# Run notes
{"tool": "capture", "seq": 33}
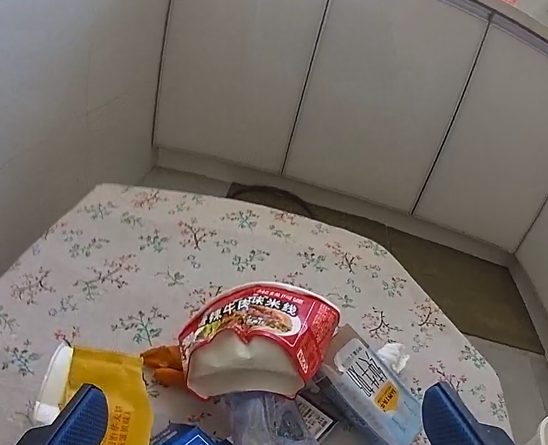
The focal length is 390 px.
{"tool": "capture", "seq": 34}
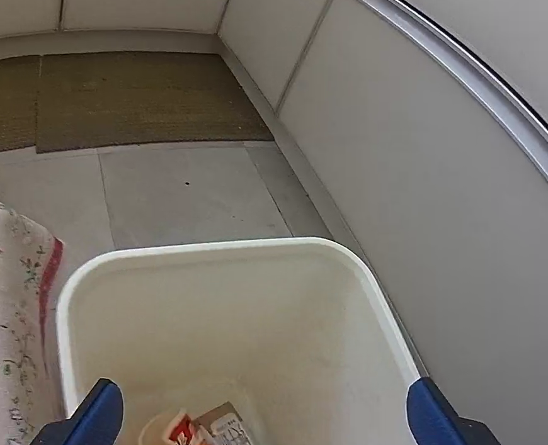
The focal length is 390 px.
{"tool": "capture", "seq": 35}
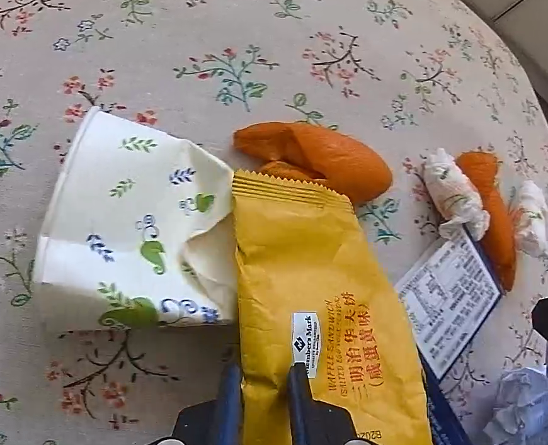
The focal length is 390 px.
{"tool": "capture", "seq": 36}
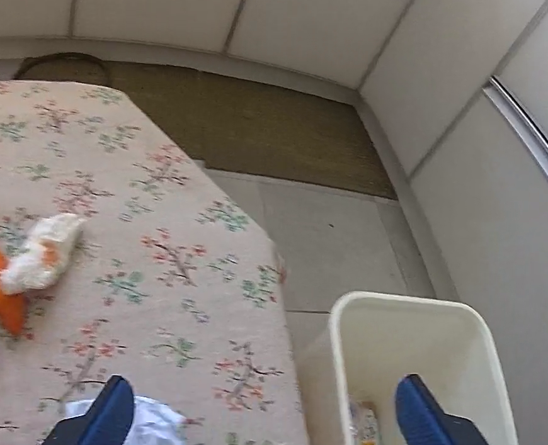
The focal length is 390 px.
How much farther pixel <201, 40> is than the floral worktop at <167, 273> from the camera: 24.0 inches.
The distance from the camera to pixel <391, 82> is 37.9 inches.
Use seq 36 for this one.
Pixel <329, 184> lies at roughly 35.7 inches from the camera.
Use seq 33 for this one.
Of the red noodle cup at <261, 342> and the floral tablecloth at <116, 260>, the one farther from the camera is the floral tablecloth.
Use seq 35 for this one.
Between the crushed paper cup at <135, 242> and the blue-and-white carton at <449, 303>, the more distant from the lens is the blue-and-white carton.
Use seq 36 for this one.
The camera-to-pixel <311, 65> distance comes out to 40.6 inches.
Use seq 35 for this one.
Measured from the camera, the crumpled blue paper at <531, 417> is 6.2 inches away.
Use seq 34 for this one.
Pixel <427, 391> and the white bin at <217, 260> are 7.6 inches apart.
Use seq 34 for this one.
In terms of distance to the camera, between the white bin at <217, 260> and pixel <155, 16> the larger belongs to pixel <155, 16>.
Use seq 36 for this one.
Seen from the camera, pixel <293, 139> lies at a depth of 37.9 inches.
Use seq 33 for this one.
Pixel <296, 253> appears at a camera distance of 20.1 inches.
